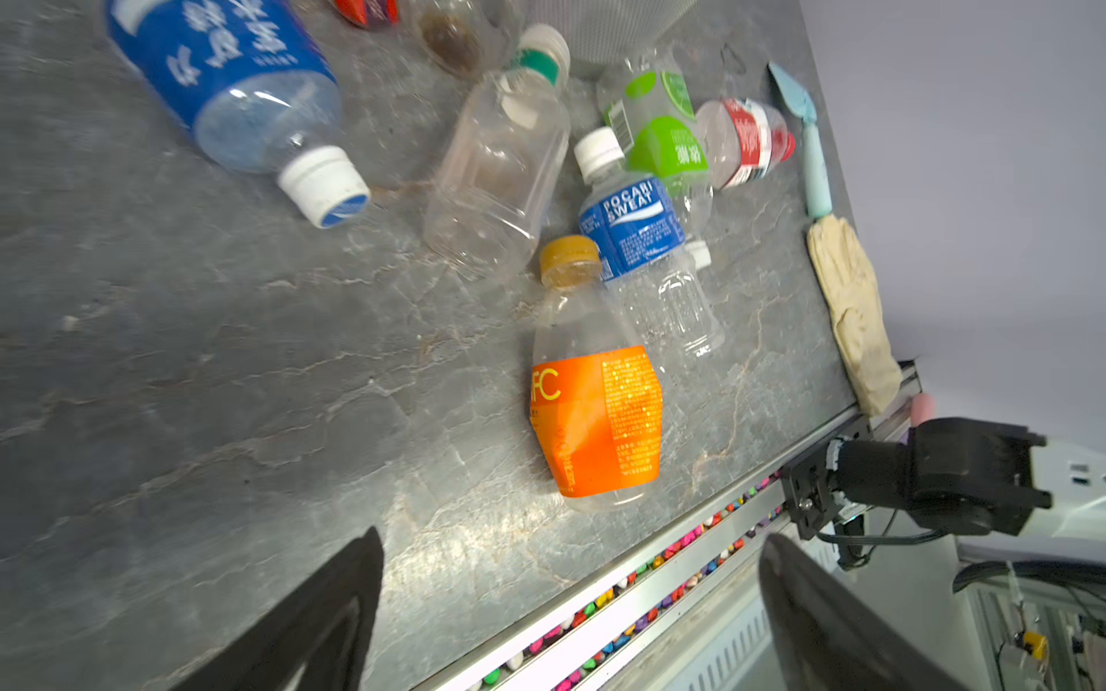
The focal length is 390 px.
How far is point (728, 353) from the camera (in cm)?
37.3
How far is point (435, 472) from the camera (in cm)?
22.0
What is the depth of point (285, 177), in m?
0.17
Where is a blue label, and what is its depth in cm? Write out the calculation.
Location: (631, 224)
Edges: (596, 243), (673, 208)
Size in the image = sqrt((673 - 596)^2 + (243 - 208)^2) = 85 px
Actual size ≈ 5.5 cm
Distance from the camera = focal length * actual size / size in the image = 390 * 5.5 / 85 = 25.2 cm
